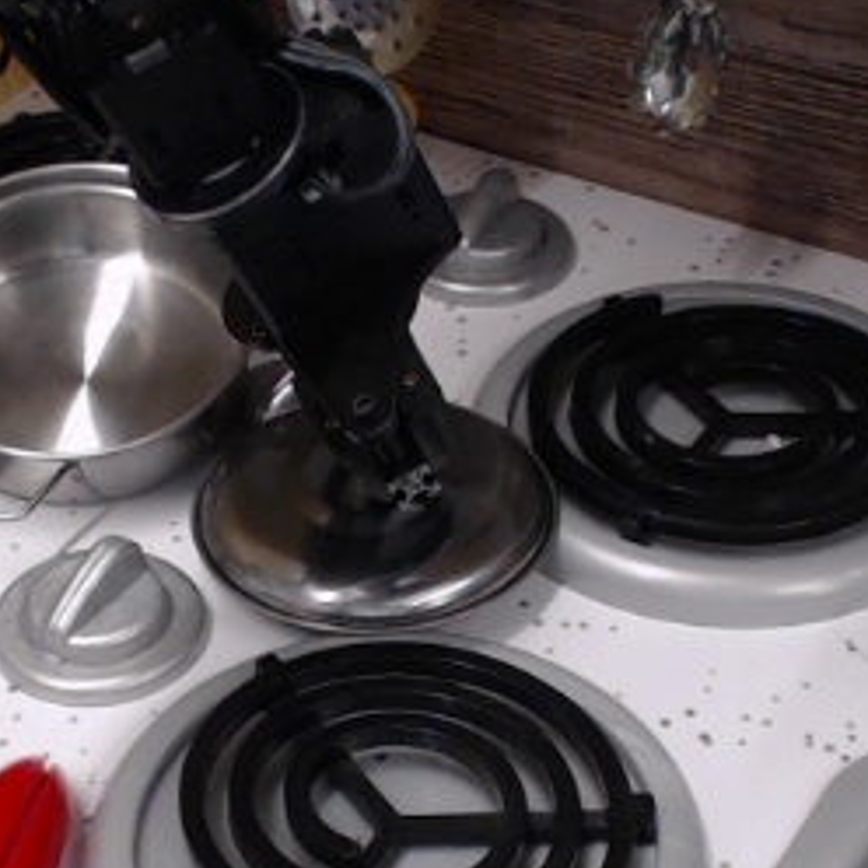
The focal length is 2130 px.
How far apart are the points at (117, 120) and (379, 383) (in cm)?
7.6
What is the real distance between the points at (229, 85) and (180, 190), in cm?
2.6
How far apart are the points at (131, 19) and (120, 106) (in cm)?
1.7
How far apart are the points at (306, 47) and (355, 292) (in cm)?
5.2
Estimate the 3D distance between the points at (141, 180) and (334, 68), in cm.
4.6
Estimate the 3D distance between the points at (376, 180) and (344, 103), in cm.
1.9
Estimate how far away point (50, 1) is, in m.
0.386
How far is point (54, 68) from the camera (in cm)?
41.4
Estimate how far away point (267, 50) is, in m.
0.428
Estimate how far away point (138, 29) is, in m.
0.411
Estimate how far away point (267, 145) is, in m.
0.432
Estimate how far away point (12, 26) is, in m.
0.396
